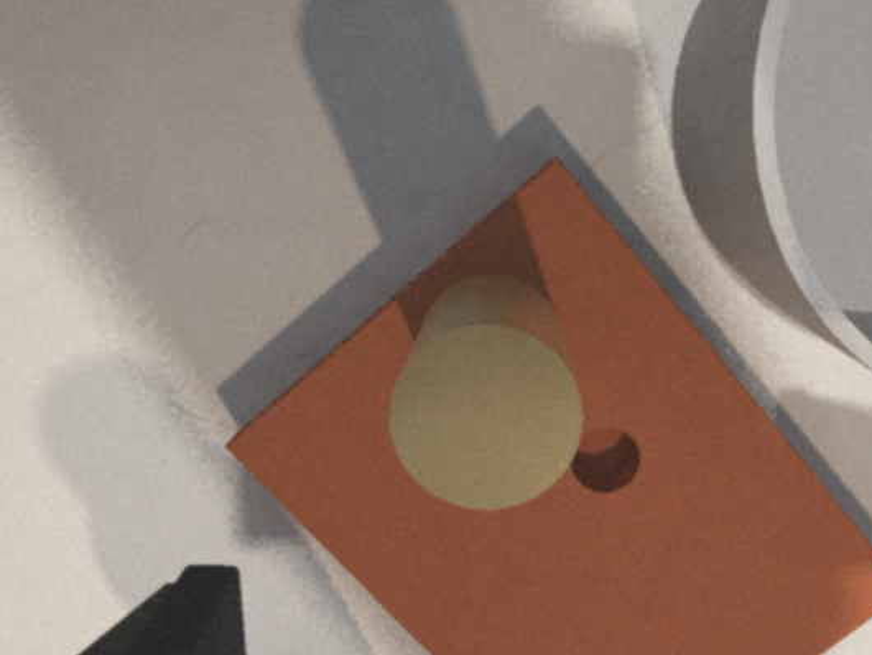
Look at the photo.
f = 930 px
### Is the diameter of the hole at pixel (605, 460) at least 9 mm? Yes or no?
yes

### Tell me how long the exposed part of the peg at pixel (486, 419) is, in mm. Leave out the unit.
56

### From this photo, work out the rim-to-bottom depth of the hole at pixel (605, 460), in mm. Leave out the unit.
8

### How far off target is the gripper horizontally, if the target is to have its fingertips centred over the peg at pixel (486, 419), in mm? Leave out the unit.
19

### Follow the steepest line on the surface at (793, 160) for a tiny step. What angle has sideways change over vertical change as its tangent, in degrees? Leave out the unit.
90

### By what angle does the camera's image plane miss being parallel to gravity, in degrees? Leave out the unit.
78

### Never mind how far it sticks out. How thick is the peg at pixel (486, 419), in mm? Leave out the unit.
30

